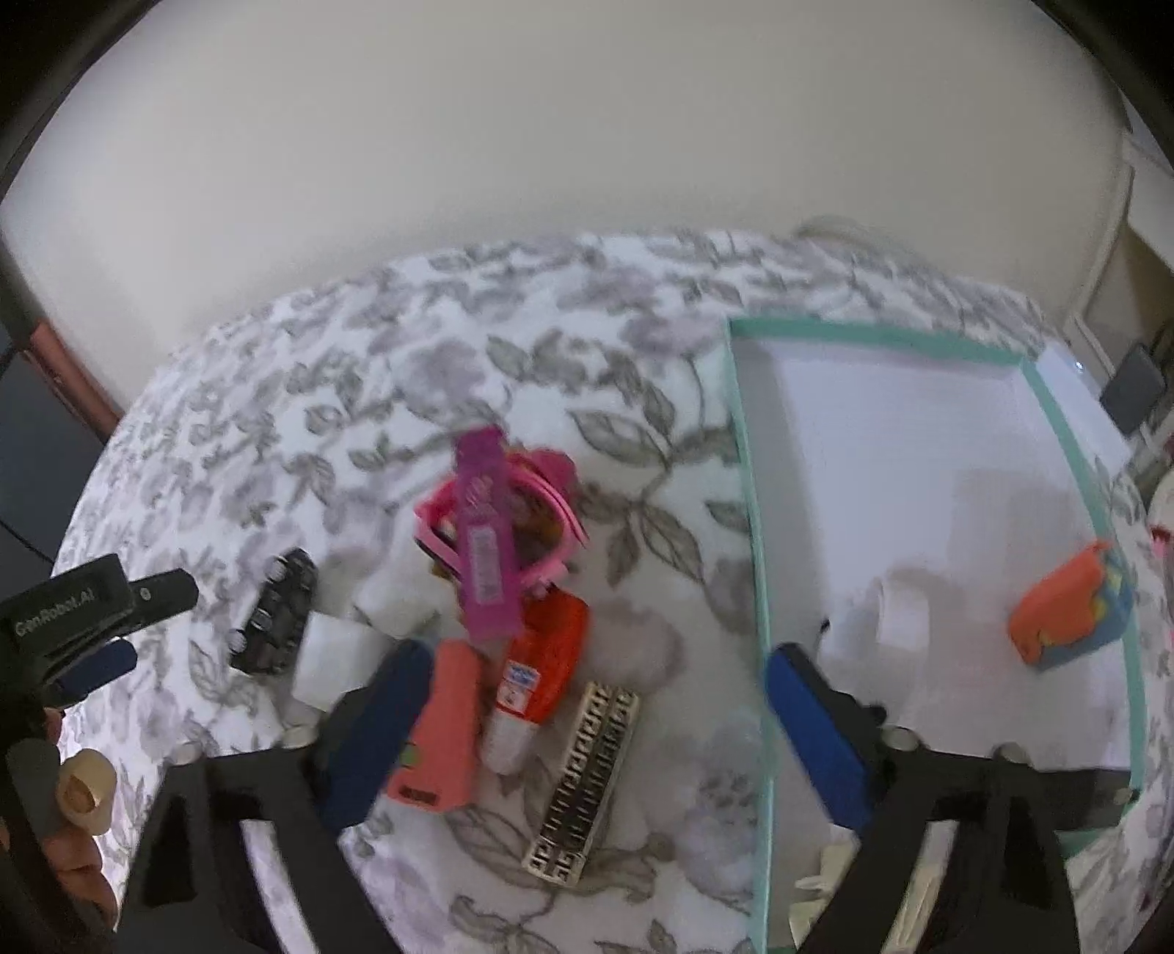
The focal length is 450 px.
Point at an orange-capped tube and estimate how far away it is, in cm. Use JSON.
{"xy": [540, 660], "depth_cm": 16.1}
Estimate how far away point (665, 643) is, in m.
0.17
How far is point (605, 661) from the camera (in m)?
0.17
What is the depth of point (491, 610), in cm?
14.3
